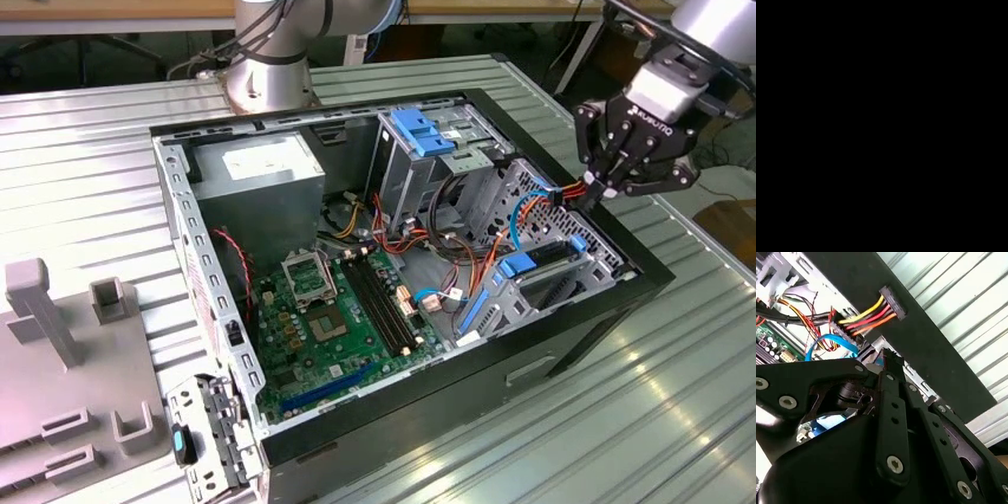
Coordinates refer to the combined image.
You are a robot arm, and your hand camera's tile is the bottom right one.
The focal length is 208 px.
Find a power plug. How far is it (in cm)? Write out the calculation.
Pixel: (891, 304)
Opposite edges: (883, 287), (904, 317)
Size in pixels = sqrt((904 - 883)^2 + (317 - 287)^2) = 37 px
Real size: about 2.4 cm
Distance = focal length * real size / size in pixels = 208 * 2.4 / 37 = 13.5 cm
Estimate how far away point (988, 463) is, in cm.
9.1
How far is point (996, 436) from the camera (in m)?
0.439
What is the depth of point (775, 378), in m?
0.076
